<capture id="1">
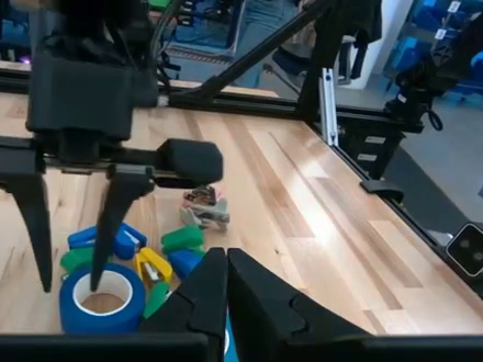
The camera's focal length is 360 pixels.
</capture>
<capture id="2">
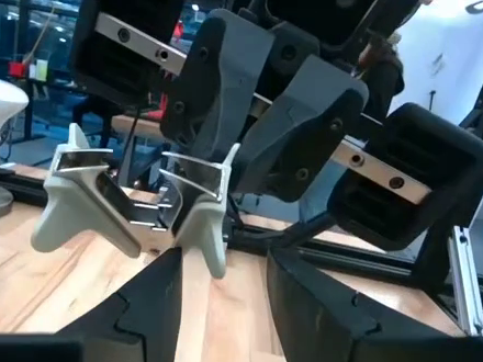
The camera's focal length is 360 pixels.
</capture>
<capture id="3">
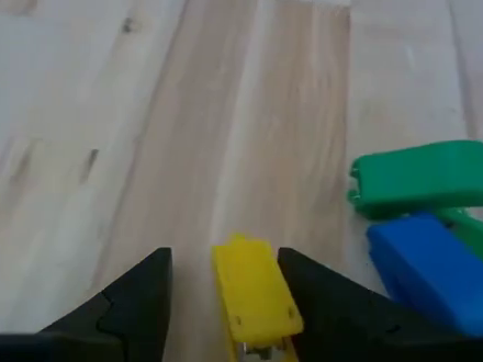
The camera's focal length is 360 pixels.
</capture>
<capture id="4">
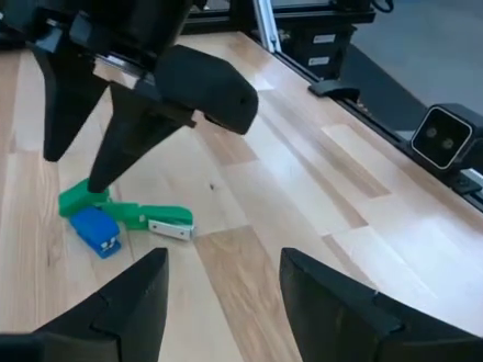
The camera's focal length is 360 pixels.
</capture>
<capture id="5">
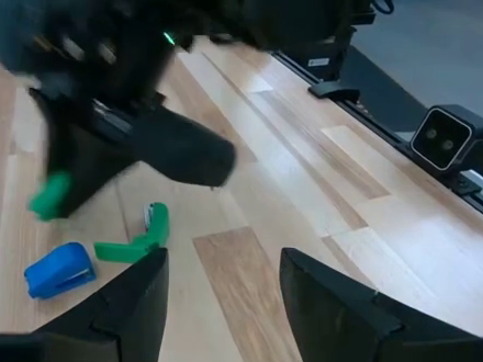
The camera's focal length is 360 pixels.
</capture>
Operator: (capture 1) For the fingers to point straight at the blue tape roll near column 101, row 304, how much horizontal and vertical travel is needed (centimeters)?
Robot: 8.3 cm left and 11.6 cm down.
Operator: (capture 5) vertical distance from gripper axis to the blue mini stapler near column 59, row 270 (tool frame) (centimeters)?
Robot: Offset is 5.5 cm down.
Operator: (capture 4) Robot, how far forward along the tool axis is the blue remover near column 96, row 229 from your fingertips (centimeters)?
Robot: 11.2 cm along the approach axis.
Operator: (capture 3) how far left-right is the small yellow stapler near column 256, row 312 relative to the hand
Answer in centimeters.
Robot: 0.5 cm right to line up with the small yellow stapler near column 256, row 312.
